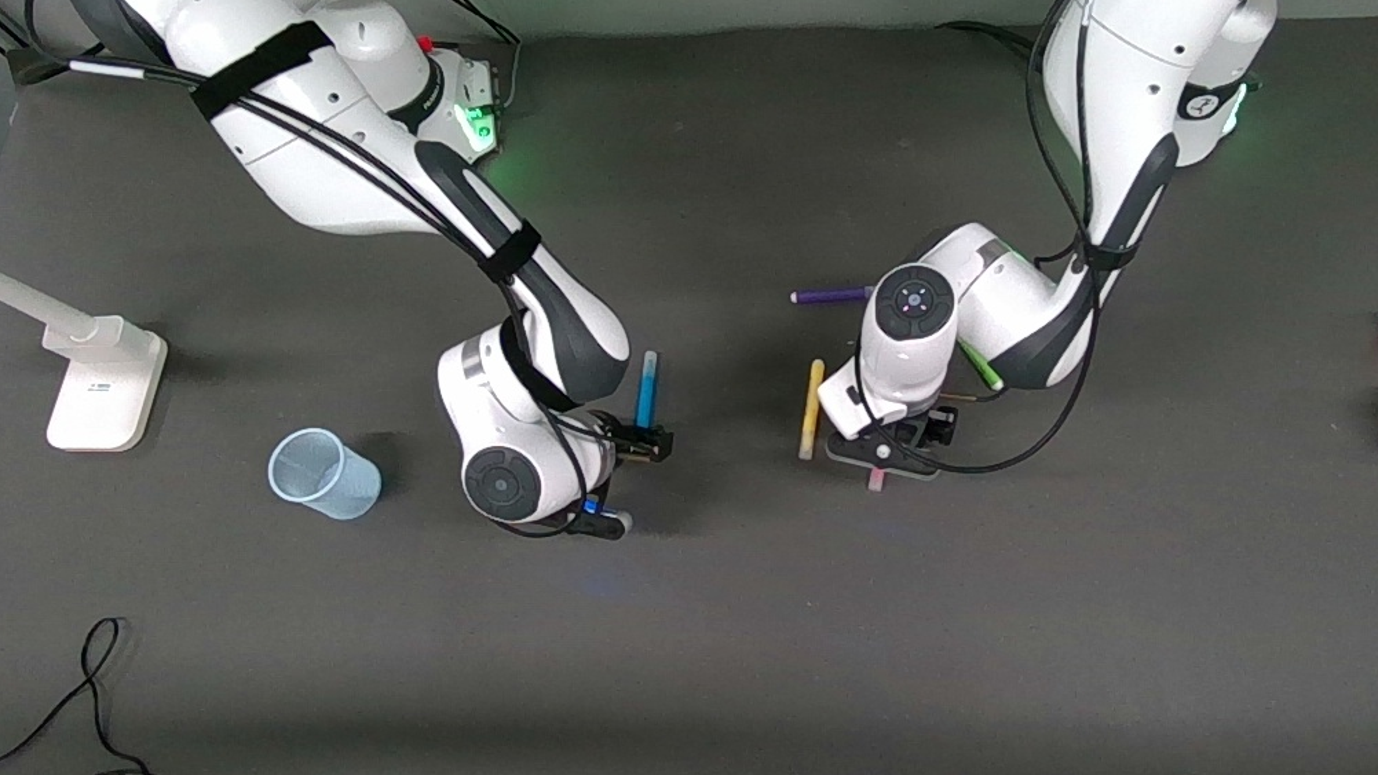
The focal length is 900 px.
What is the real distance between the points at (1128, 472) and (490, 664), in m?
0.78
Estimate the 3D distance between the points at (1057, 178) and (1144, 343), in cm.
26.6
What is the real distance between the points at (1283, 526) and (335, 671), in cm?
111.0
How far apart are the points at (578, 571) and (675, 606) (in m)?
0.12
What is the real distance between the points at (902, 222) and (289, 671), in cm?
93.7
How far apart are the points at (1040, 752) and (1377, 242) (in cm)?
80.2
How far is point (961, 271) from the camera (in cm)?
79.7
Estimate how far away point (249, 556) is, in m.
1.09
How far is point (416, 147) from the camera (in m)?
0.70
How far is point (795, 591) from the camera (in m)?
1.05
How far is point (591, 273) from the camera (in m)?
1.21
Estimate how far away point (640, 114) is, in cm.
129.1
